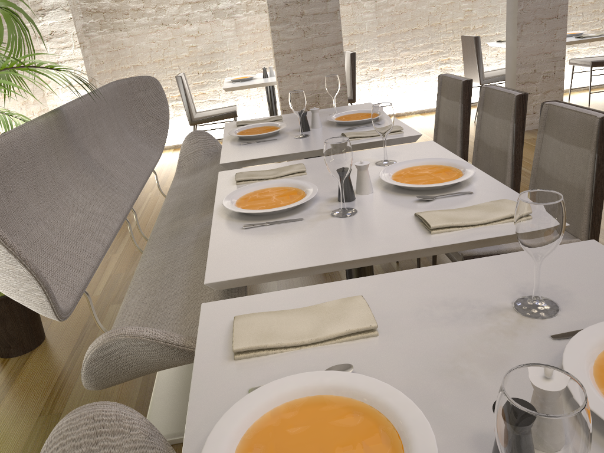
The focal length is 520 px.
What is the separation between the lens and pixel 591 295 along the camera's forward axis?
1025 mm

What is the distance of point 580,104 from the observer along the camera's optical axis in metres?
5.96

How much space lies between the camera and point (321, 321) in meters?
1.02

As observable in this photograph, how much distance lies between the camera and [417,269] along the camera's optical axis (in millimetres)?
1210

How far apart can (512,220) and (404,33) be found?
526 centimetres

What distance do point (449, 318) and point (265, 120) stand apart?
89.8 inches

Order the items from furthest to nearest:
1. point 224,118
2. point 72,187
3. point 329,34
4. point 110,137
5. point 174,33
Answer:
point 174,33, point 224,118, point 329,34, point 110,137, point 72,187

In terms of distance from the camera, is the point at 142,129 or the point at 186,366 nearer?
the point at 186,366

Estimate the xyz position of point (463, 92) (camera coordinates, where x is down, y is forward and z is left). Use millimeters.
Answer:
(-606, 2820, -874)

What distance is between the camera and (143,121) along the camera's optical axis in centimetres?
335

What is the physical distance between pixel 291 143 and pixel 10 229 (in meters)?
1.33

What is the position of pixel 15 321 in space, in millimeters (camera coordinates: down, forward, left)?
(535, 2400, 1315)

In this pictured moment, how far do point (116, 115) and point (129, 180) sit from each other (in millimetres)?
627

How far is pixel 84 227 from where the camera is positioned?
195cm

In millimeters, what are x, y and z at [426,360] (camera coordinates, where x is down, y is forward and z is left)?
(269, 903, -214)

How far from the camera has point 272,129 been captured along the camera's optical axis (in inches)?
111

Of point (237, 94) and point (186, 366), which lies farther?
point (237, 94)

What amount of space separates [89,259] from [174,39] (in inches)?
183

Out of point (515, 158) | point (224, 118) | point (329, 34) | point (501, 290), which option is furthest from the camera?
point (224, 118)

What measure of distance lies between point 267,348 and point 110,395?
1.42m

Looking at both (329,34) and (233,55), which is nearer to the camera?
(329,34)

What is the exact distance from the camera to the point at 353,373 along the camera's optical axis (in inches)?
33.2

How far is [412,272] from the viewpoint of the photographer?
47.1 inches
